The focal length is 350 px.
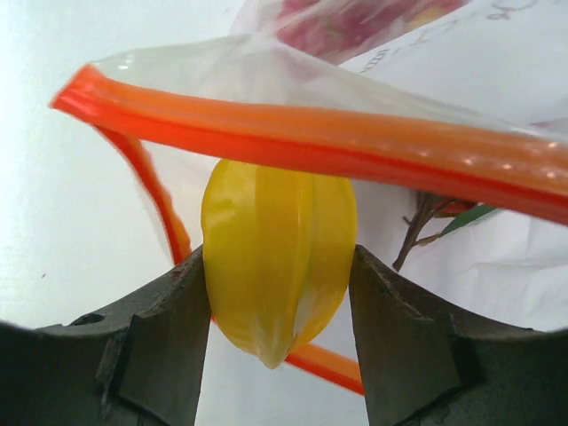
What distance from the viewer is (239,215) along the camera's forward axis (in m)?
0.109

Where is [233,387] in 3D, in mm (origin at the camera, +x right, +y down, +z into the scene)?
(-32, 104, 206)

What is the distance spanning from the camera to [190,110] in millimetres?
94

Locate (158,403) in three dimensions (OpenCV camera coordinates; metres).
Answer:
(-0.028, 0.042, 0.076)

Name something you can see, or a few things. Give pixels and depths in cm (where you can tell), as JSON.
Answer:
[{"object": "orange zip strip", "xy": [355, 146]}, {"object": "yellow star fruit", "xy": [280, 240], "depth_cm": 10.4}]

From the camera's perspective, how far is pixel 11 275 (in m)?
0.164

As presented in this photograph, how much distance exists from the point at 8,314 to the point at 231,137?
0.506ft

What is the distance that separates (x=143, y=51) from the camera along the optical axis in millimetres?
185

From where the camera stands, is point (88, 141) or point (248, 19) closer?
point (88, 141)

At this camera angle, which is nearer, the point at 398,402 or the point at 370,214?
the point at 398,402

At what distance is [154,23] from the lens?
0.617 ft

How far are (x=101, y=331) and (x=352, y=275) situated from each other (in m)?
0.091

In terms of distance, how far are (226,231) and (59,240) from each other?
111mm

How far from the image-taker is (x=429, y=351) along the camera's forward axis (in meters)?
0.065

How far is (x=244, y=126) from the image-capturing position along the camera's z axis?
0.300 ft

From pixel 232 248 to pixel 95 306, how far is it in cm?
11.1

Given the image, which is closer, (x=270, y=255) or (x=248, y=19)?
(x=270, y=255)

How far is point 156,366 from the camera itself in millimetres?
74
